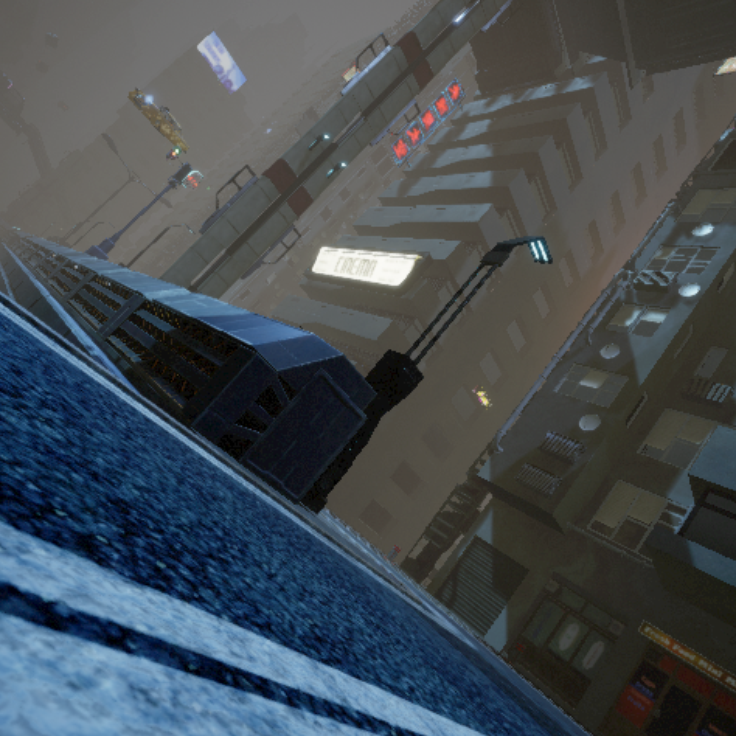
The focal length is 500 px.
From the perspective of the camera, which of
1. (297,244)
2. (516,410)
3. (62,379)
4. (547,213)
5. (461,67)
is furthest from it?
(461,67)

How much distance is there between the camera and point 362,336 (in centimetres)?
2685

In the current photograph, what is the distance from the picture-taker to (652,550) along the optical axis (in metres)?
10.7

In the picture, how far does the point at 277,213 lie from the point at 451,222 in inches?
458

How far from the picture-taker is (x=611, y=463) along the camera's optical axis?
1530cm

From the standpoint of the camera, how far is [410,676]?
1.96 metres

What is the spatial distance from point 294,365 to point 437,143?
3679cm

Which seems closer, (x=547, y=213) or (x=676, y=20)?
(x=676, y=20)

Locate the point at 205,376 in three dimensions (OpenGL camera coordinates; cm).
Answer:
(-210, -14, -659)

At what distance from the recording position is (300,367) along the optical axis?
259 inches

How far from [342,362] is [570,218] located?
30.7m

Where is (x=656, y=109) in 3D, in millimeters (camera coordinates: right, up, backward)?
(20036, 17719, -35482)

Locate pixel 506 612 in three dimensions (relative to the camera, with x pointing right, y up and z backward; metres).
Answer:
(4.20, -7.41, -14.15)

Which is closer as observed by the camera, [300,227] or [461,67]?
[300,227]

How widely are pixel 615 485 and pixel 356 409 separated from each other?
11.6 metres

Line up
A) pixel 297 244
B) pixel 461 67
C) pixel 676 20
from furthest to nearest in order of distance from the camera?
pixel 461 67, pixel 297 244, pixel 676 20

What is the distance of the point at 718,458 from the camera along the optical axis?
11.0 m

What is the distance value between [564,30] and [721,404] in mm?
26567

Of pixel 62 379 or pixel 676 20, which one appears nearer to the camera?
pixel 62 379

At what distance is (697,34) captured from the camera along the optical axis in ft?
75.2

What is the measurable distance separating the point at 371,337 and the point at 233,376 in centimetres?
2027

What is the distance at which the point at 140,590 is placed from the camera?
3.03ft

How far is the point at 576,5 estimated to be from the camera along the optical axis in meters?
28.3
